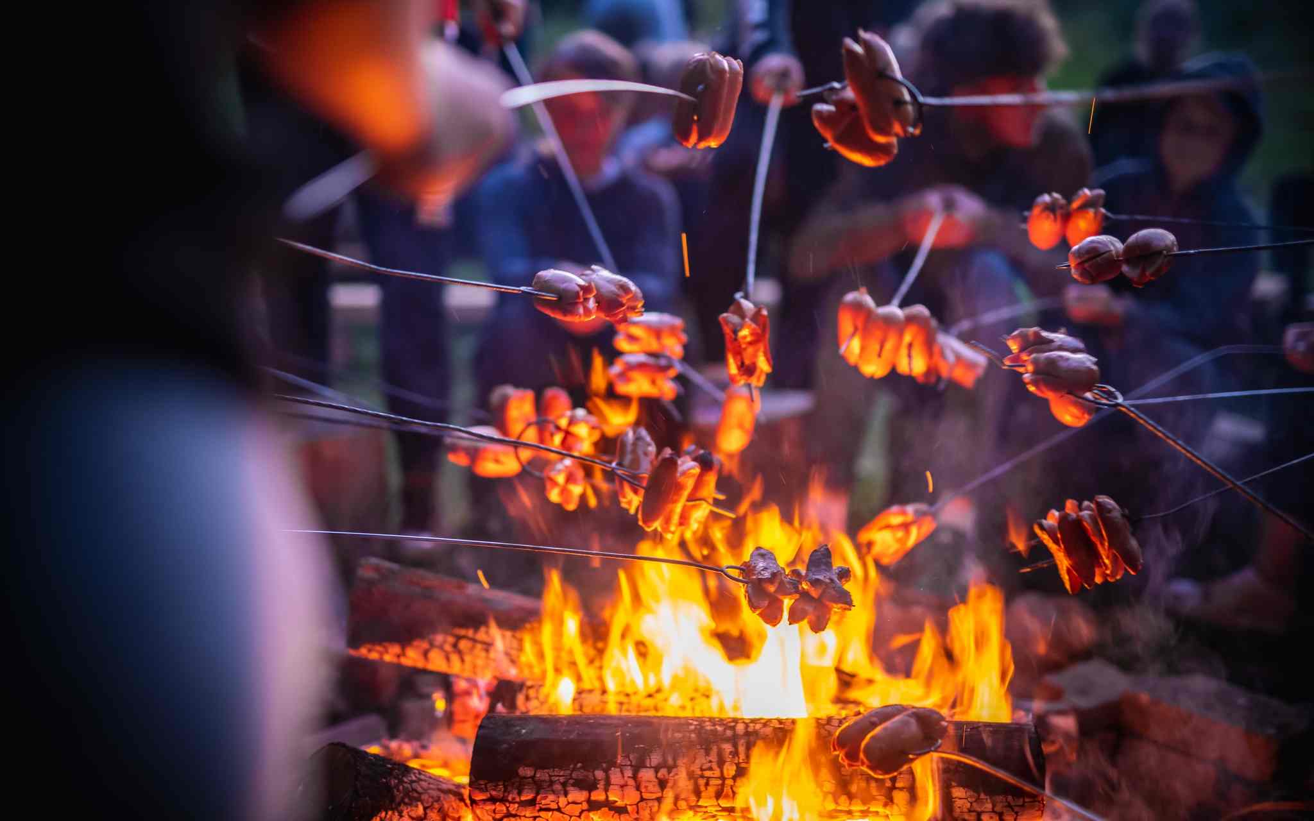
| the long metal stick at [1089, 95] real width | 0.01 m |
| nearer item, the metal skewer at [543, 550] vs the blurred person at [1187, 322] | the metal skewer |
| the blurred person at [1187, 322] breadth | 0.38 m |
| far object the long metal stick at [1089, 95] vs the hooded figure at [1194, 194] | the hooded figure |
